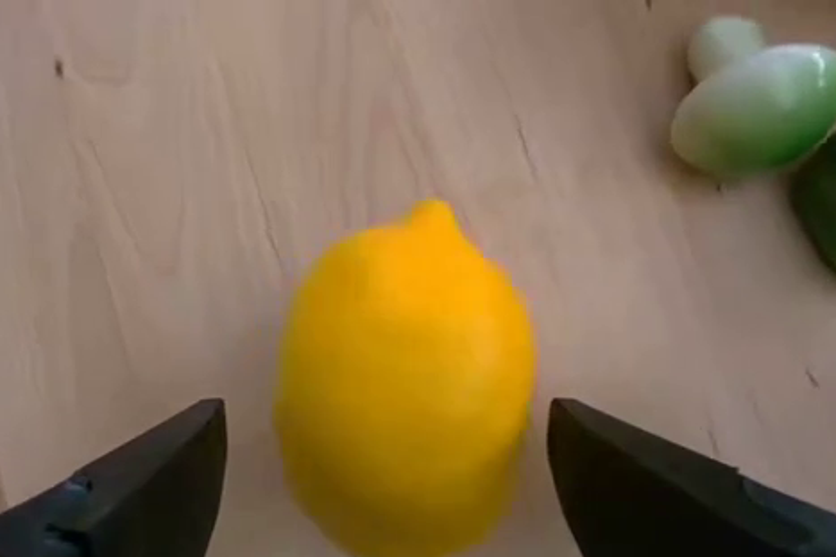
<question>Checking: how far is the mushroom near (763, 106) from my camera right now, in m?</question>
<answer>Roughly 0.109 metres</answer>
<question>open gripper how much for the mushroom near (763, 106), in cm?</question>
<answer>Roughly 2.5 centimetres</answer>
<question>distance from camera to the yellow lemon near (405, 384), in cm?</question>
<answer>Roughly 9.6 centimetres</answer>
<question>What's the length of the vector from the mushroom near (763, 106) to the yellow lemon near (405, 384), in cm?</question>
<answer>Roughly 8.7 centimetres</answer>
